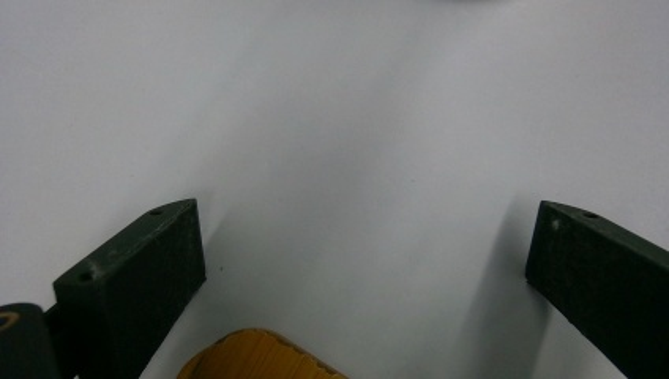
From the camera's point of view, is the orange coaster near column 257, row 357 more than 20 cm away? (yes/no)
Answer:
No.
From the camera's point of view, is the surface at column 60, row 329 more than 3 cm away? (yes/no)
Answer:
Yes.
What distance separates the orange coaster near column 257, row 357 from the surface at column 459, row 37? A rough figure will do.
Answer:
12 cm.
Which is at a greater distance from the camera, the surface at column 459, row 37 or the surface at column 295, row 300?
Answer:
The surface at column 459, row 37.
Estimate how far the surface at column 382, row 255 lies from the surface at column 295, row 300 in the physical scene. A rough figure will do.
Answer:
3 cm.
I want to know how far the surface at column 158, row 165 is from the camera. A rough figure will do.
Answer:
11 cm.
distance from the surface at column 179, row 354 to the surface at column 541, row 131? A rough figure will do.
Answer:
12 cm.
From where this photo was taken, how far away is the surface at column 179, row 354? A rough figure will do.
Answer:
9 cm.
